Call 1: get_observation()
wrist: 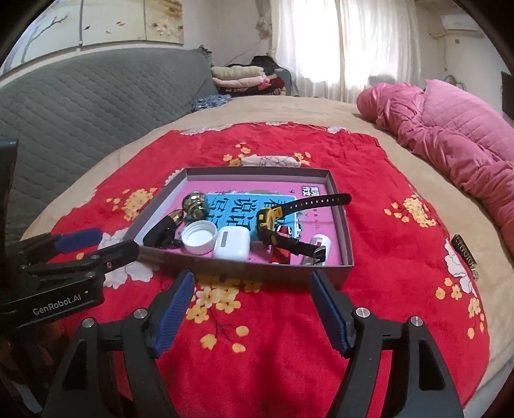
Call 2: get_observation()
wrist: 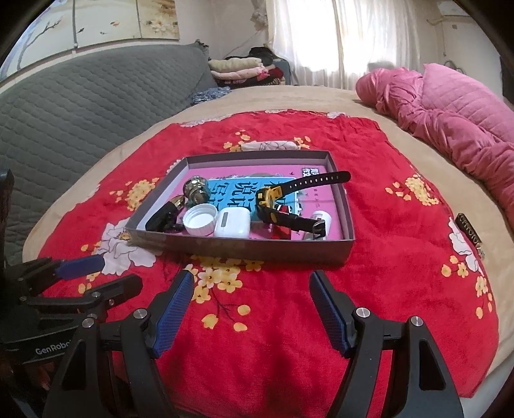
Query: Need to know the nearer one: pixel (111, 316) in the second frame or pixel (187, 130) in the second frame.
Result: pixel (111, 316) in the second frame
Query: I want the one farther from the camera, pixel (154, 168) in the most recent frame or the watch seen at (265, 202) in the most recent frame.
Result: pixel (154, 168) in the most recent frame
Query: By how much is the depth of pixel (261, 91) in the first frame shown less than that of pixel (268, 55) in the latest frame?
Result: 9.9 inches
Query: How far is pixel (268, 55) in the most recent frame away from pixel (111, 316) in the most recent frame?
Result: 110.6 inches
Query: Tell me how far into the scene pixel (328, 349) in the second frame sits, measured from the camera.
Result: 5.4 inches
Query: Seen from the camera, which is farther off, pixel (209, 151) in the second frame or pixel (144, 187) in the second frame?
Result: pixel (209, 151) in the second frame
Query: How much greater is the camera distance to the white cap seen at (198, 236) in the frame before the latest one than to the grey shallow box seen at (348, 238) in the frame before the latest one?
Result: 2.1 inches
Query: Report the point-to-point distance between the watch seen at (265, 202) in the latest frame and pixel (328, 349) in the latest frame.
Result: 6.8 inches
